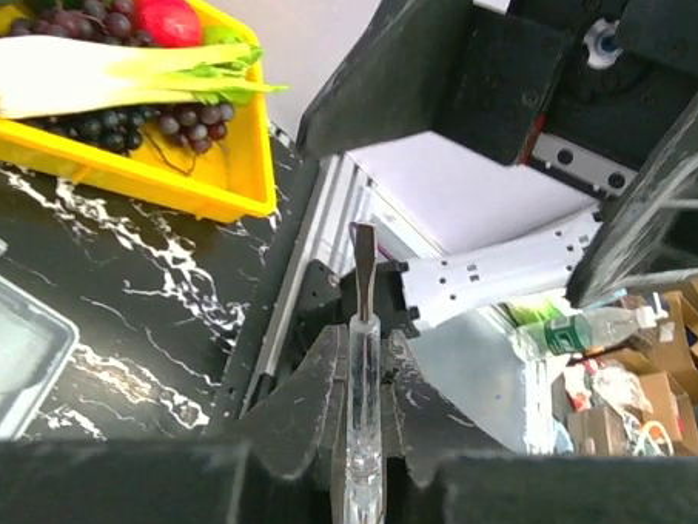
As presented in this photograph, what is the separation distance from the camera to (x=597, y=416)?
2.903 metres

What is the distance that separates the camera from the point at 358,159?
34.85 inches

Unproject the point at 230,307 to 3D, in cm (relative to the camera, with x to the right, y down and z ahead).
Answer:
(-12.0, 4.6, 61.5)

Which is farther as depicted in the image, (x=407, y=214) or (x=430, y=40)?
(x=407, y=214)

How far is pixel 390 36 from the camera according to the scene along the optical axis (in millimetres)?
182

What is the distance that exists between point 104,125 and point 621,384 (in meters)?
3.247

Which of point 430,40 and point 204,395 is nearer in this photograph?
point 430,40

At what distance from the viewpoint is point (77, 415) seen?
0.465 m

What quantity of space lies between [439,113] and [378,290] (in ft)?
1.169

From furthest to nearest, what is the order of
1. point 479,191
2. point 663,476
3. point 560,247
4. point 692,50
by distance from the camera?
point 479,191 → point 560,247 → point 692,50 → point 663,476

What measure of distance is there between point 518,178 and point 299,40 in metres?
0.366

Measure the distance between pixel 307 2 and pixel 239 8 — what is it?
0.280ft

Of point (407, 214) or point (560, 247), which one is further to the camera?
point (407, 214)

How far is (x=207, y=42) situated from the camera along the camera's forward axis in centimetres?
63.8

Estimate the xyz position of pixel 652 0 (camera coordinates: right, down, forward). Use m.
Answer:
(0.093, -0.080, 0.178)

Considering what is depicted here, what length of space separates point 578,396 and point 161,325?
2914mm

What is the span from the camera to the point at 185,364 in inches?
21.73

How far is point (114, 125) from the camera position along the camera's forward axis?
1.740 feet

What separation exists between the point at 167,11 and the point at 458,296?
15.58 inches

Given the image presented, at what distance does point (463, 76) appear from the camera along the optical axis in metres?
0.223

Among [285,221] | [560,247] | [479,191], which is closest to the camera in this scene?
[560,247]

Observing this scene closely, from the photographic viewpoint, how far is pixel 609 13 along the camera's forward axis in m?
0.200

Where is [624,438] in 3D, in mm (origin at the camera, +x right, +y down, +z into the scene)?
(1370, 876, 2913)
